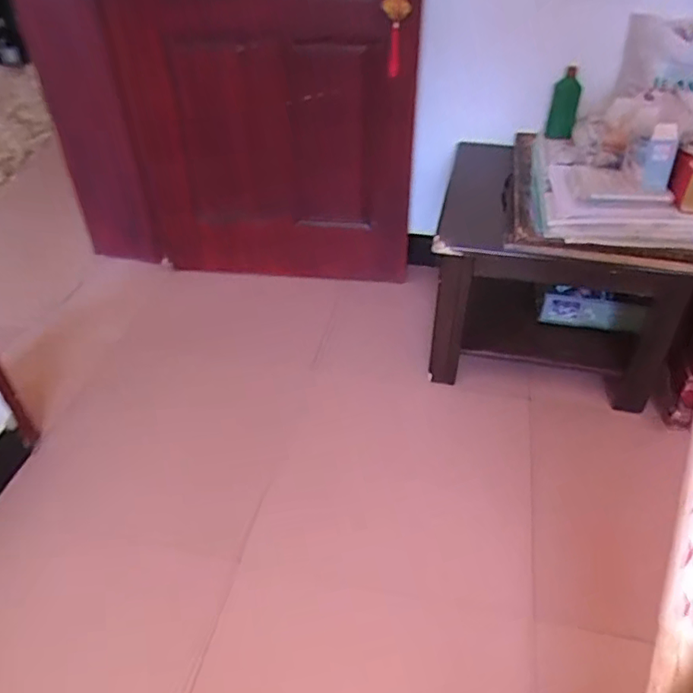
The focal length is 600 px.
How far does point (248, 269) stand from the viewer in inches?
79.14

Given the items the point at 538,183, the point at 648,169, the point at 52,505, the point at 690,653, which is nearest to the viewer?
the point at 690,653

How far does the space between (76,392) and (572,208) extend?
128.9cm

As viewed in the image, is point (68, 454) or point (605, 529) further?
point (68, 454)

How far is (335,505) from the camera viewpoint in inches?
54.69

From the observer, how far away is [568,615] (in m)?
1.221

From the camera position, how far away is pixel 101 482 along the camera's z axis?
158.9 centimetres

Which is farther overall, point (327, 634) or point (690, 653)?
point (327, 634)

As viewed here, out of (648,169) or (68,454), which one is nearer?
(648,169)

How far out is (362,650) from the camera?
1.226 m

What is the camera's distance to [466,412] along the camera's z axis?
5.030 ft

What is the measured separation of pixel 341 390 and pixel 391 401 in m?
0.140

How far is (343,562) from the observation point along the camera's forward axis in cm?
129.6

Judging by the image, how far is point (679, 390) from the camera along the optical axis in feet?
4.487

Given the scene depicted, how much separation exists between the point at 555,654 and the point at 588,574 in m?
0.172

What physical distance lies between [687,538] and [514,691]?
0.969m

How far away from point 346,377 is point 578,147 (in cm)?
81.3

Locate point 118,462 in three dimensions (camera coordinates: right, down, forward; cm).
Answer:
(-61.1, 31.0, 161.4)

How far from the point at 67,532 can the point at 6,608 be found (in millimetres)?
207

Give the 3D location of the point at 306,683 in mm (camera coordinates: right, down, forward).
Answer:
(-79, 671, 1201)

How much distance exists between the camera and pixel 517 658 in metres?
1.198

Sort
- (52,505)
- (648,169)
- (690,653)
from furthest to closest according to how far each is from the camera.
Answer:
(52,505)
(648,169)
(690,653)

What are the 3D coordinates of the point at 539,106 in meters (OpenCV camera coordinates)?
(0.577, -0.717, 1.799)
